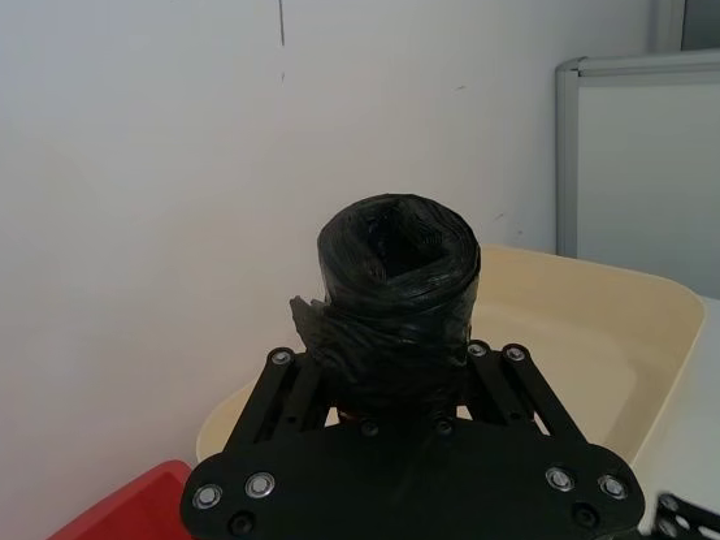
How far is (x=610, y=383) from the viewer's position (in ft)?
1.671

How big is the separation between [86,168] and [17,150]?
0.041 m

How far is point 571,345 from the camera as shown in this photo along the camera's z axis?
1.859 feet

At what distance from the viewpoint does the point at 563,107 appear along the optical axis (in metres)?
0.790

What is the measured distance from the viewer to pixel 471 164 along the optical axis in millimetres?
684

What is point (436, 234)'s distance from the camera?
0.436 ft

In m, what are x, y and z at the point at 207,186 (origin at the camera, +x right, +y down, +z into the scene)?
(-0.126, -0.069, 0.427)

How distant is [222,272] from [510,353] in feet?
1.140

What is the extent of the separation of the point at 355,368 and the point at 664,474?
0.408 meters

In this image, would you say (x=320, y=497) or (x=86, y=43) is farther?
(x=86, y=43)

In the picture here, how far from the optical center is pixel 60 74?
1.099 feet

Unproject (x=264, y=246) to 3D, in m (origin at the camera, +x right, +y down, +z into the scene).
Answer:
(-0.089, -0.022, 0.481)

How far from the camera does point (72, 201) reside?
0.356 meters

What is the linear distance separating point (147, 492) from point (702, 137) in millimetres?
758

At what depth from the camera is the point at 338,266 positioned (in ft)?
0.415

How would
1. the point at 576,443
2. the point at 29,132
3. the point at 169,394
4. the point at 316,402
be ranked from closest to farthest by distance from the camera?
1. the point at 576,443
2. the point at 316,402
3. the point at 29,132
4. the point at 169,394

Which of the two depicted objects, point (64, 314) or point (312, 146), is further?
point (312, 146)

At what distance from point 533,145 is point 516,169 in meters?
0.056

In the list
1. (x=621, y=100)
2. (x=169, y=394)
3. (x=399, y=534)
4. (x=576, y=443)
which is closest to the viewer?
(x=399, y=534)

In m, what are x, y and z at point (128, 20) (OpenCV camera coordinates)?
(-0.161, -0.173, 0.355)

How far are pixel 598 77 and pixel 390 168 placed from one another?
1.275 ft

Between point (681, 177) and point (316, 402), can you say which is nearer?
point (316, 402)

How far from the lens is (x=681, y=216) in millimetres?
730
